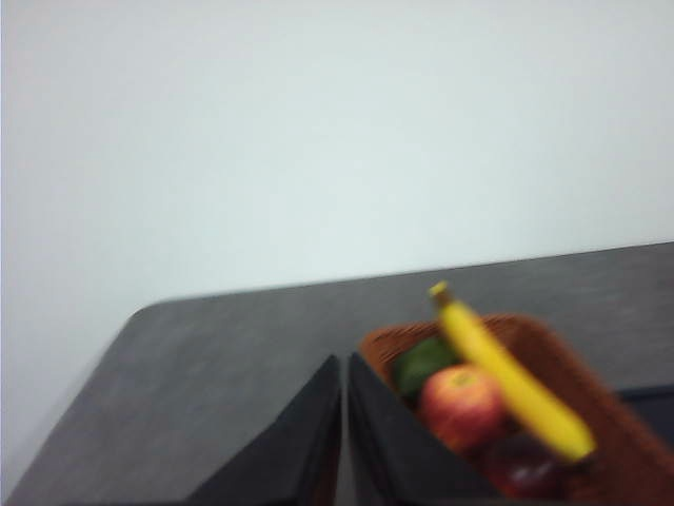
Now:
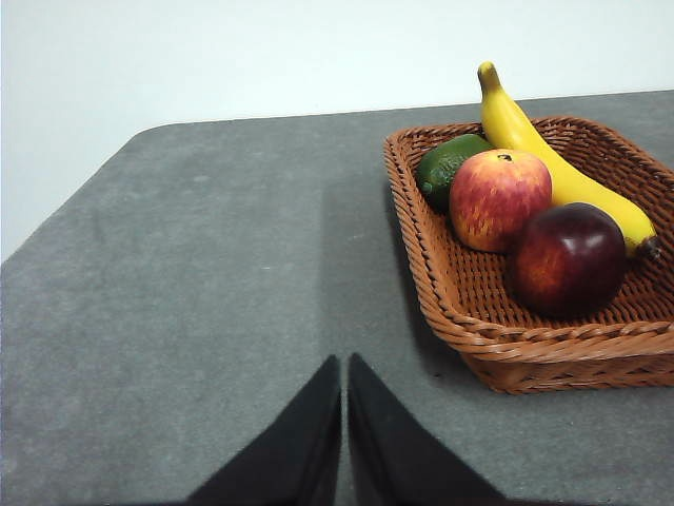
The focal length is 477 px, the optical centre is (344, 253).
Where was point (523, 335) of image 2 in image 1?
out of view
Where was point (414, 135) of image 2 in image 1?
[384, 337]
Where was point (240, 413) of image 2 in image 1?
out of view
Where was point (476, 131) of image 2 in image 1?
[438, 335]
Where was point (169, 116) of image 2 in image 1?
[163, 294]
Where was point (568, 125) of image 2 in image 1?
[513, 323]
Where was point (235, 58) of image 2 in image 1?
[226, 245]
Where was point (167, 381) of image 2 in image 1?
out of view
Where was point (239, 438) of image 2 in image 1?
out of view
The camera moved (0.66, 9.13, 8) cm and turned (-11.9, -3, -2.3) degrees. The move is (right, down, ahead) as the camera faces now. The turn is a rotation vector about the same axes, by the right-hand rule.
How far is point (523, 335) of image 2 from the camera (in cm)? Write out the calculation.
In image 1: out of view, so can't triangulate
Estimated depth ≈ 20.7 cm
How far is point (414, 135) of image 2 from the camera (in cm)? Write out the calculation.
In image 1: (384, 337)
Lens distortion: small
Corrected for the turn = (384, 337) rotated by (11.9, 3, 2.3) degrees = (407, 239)
Shift in y = 239 − 135 = 104 px
Pixels from centre = 239 − 253 = -14 px
Depth = (focal length × move down − pixels from centre × move ahead) ÷ shift = (477 × 9.13 − (-14) × 8) ÷ 104 = (4355.01 − (-112)) ÷ 104 = 4467.01 ÷ 104 = 43.0 cm
